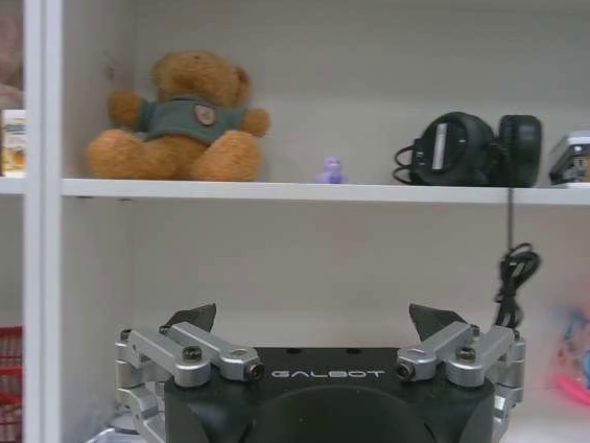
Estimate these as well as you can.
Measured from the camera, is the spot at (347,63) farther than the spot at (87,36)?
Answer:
Yes.
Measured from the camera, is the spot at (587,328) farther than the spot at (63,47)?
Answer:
Yes.
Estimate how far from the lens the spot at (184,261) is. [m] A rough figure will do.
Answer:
Around 0.69 metres.
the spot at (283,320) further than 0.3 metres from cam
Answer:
Yes.
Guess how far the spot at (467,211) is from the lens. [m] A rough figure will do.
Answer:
Around 0.71 metres.
